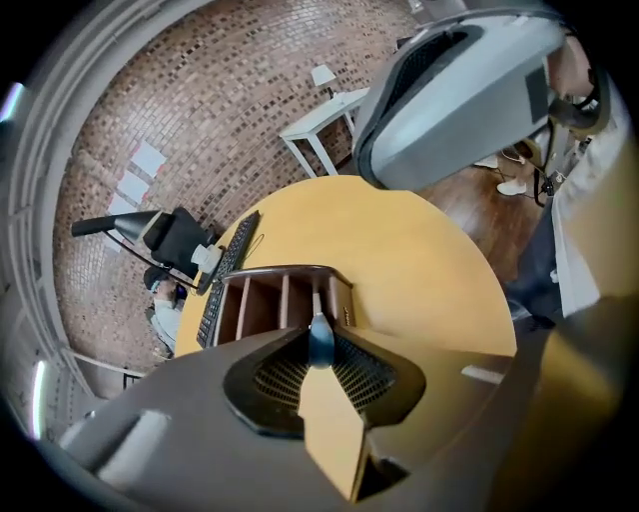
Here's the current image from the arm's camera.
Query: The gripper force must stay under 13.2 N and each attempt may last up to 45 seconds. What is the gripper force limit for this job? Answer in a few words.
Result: Under 13.2 N
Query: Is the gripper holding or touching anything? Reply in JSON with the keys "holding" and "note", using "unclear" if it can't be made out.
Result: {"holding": "unclear", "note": "a blue-grey piece is visible at the gripper, but it may be part of the gripper itself"}
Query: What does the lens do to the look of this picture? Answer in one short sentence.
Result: It gives a strongly curved, fisheye view with dark corners.
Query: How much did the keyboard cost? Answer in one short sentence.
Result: I can't tell the keyboard's price from a photo.
Query: Tell me the distance between the camera and the spot at (319, 341). Use millimeters. Answer in JSON.
Result: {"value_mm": 94}
